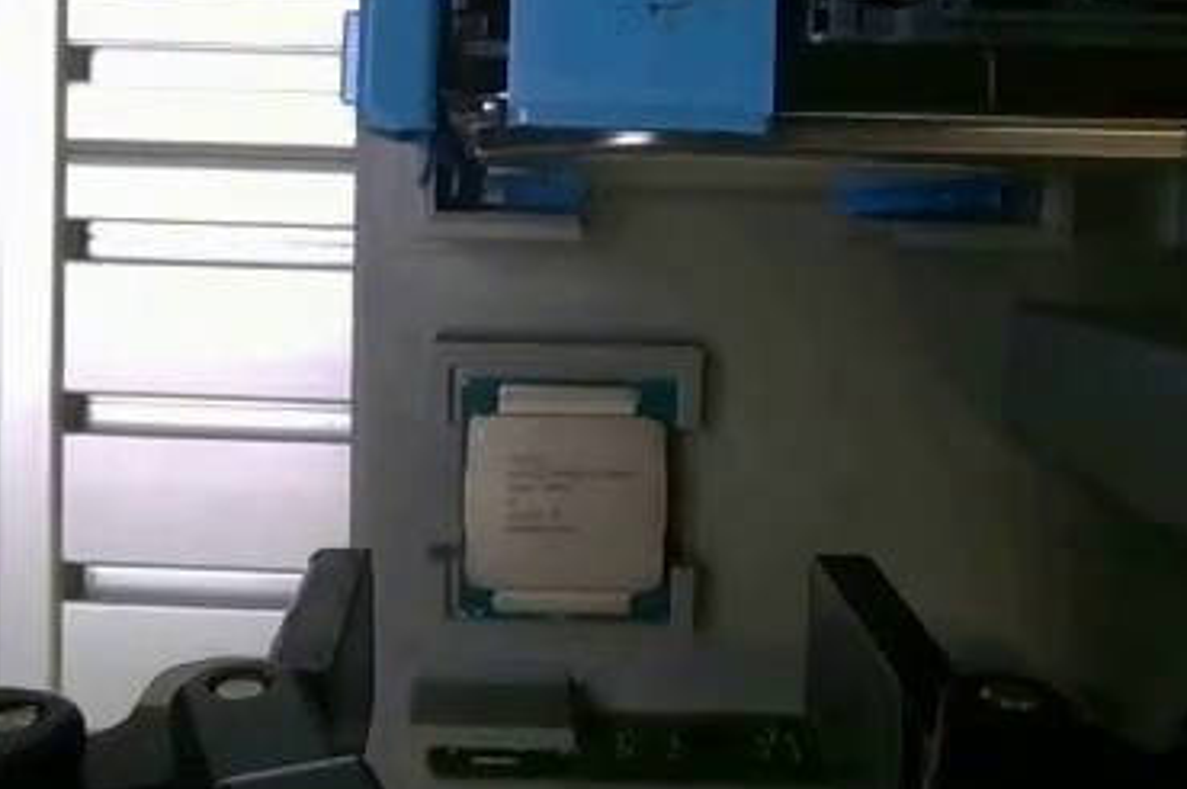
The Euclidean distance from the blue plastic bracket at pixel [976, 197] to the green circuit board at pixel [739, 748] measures 5.0 in.
